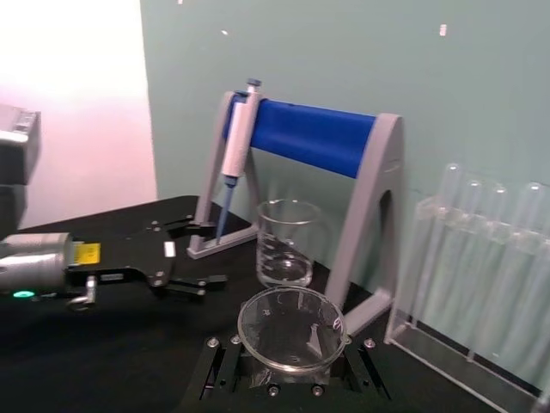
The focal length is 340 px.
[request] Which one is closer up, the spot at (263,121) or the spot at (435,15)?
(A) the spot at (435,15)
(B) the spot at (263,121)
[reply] A
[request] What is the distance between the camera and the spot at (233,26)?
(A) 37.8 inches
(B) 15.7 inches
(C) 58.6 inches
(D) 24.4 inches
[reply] D
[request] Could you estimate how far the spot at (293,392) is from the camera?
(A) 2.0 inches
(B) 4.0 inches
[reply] B
